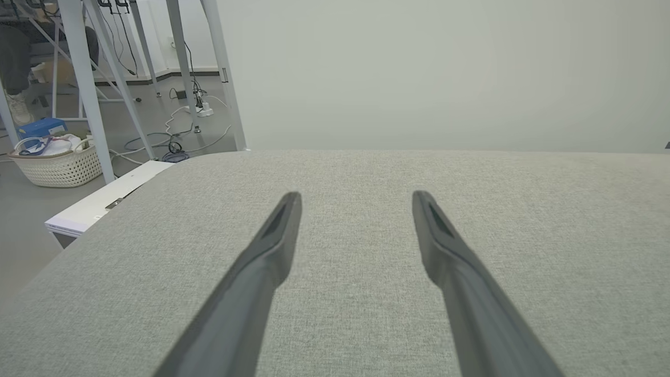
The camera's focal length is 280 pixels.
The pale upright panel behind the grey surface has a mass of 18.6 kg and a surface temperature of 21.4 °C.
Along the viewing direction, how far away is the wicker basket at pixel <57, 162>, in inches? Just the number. 42.4
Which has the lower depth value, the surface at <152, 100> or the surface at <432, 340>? surface at <432, 340>
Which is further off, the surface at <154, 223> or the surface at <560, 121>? surface at <560, 121>
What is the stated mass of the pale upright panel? 18.6 kg
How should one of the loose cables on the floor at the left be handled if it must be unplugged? It should be grasped firmly by its plug rather than pulled by its cord.
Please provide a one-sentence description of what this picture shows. Two grey gripper fingers extend over an empty grey, fabric-textured surface, with a plain pale panel behind it and metal legs, cables and stored items on the floor at the left.
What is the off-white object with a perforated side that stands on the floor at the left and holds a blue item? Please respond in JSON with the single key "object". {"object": "basket"}
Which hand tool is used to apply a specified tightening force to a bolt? A torque wrench
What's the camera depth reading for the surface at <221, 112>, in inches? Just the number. 75.6
